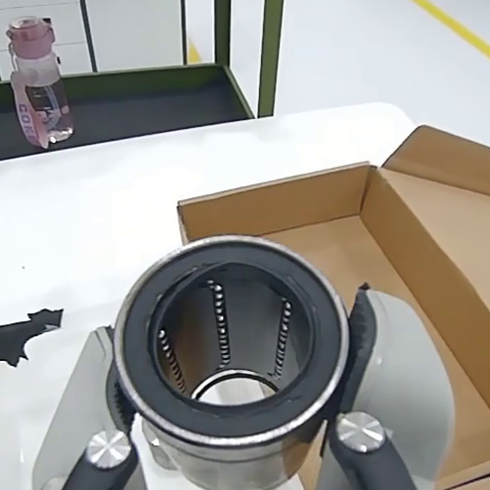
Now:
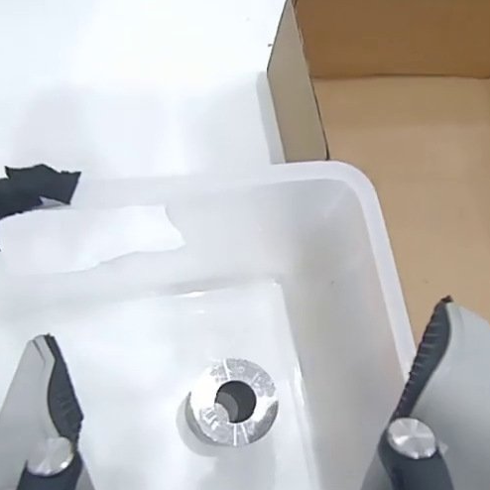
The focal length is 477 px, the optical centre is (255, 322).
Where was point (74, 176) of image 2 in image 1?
[60, 311]
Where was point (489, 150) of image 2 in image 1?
[339, 261]
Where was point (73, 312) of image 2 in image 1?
hidden
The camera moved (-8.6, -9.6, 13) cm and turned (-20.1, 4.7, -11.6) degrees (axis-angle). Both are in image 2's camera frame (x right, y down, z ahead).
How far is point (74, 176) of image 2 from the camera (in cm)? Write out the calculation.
Match in image 1: (60, 311)
Lens distortion: small
Corrected for the turn = (60, 311) rotated by (20.1, -4.7, 11.6) degrees = (17, 81)
Disparity in y = 81 - 176 = -95 px
Pixels from centre = 81 - 322 = -241 px
Depth = (focal length * move down - pixels from centre * move ahead) / disparity = (477 * (-9.6) - (-241) * 13) / (-95) = (-4579.2 - (-3133)) / (-95) = -1446.2 / (-95) = 15.2 cm
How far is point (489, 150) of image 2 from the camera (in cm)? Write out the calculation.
Match in image 1: (339, 261)
Lens distortion: too large to triangulate
Depth by eye ≈ 32.0 cm
